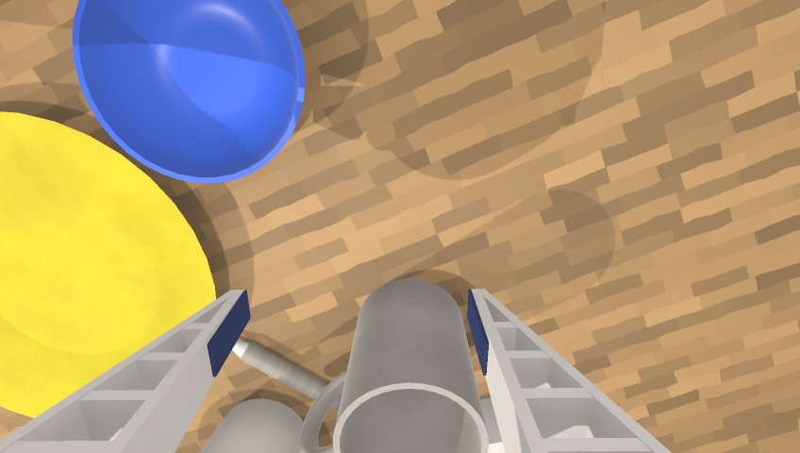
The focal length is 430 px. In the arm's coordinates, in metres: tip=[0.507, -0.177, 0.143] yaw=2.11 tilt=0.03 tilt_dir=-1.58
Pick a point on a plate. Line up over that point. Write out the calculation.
Plate: pixel (83, 261)
Going straight down, the gripper lands at: (387, 174)
Offset right in the picture ≈ -0.188 m
Offset up in the picture ≈ -0.054 m
Picture right, in the arm's axes = (cos(yaw), sin(yaw)) = (cos(2.11), sin(2.11)) = (-0.513, 0.858)
Picture up, in the arm's axes = (-sin(yaw), cos(yaw)) = (-0.858, -0.513)
Move = offset right × picture right + offset up × picture up = -0.188 × (-0.513, 0.858) + (-0.054) × (-0.858, -0.513) = (0.143, -0.134) m
Goal = tip + move = (0.507, -0.177) + (0.143, -0.134) = (0.650, -0.311) m
Distance to move = √(0.143² + (-0.134)²) = 0.196 m
Lined up already (within 0.02 m)? 0.196 ≥ 0.02, so no
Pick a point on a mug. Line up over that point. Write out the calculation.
Mug: pixel (399, 356)
Going straight down, the gripper lands at: (387, 174)
Offset right in the picture ≈ 0.008 m
Offset up in the picture ≈ -0.067 m
Picture right, in the arm's axes = (cos(yaw), sin(yaw)) = (cos(2.11), sin(2.11)) = (-0.513, 0.858)
Picture up, in the arm's axes = (-sin(yaw), cos(yaw)) = (-0.858, -0.513)
Move = offset right × picture right + offset up × picture up = 0.008 × (-0.513, 0.858) + (-0.067) × (-0.858, -0.513) = (0.053, 0.041) m
Goal = tip + move = (0.507, -0.177) + (0.053, 0.041) = (0.560, -0.136) m
Distance to move = √(0.053² + 0.041²) = 0.067 m
Lined up already (within 0.02 m)? 0.067 ≥ 0.02, so no
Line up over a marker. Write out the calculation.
Marker: pixel (281, 370)
Going straight down, the gripper lands at: (387, 174)
Offset right in the picture ≈ -0.070 m
Offset up in the picture ≈ -0.127 m
Picture right, in the arm's axes = (cos(yaw), sin(yaw)) = (cos(2.11), sin(2.11)) = (-0.513, 0.858)
Picture up, in the arm's axes = (-sin(yaw), cos(yaw)) = (-0.858, -0.513)
Move = offset right × picture right + offset up × picture up = -0.070 × (-0.513, 0.858) + (-0.127) × (-0.858, -0.513) = (0.145, 0.005) m
Goal = tip + move = (0.507, -0.177) + (0.145, 0.005) = (0.652, -0.172) m
Distance to move = √(0.145² + 0.005²) = 0.145 m
Lined up already (within 0.02 m)? 0.145 ≥ 0.02, so no
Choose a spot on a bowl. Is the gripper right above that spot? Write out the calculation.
Bowl: pixel (191, 81)
Going straight down, the gripper lands at: (387, 174)
Offset right in the picture ≈ -0.103 m
Offset up in the picture ≈ 0.051 m
Picture right, in the arm's axes = (cos(yaw), sin(yaw)) = (cos(2.11), sin(2.11)) = (-0.513, 0.858)
Picture up, in the arm's axes = (-sin(yaw), cos(yaw)) = (-0.858, -0.513)
Move = offset right × picture right + offset up × picture up = -0.103 × (-0.513, 0.858) + 0.051 × (-0.858, -0.513) = (0.009, -0.115) m
Goal = tip + move = (0.507, -0.177) + (0.009, -0.115) = (0.516, -0.292) m
Distance to move = √(0.009² + (-0.115)²) = 0.115 m
Lined up (within 0.02 m)? 0.115 ≥ 0.02, so no
